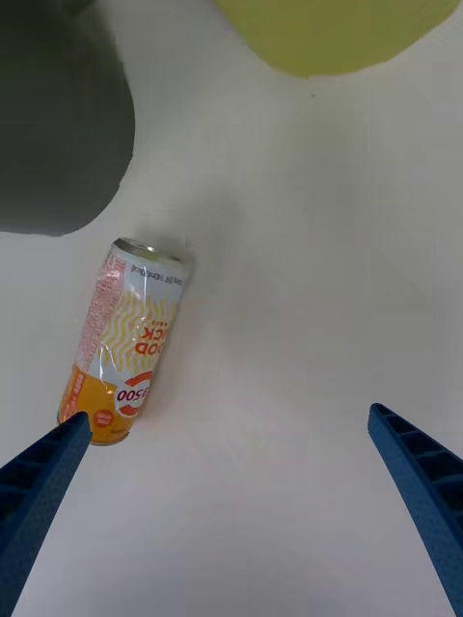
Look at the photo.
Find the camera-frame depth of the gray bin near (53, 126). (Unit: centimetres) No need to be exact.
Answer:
22 centimetres
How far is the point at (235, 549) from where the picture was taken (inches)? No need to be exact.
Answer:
10 inches
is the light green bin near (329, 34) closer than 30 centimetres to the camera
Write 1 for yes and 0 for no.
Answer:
1
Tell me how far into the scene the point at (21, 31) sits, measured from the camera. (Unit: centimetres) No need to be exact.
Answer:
19 centimetres
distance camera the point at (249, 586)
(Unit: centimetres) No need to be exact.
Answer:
25 centimetres
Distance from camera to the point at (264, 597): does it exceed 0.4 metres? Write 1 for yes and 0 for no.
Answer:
0
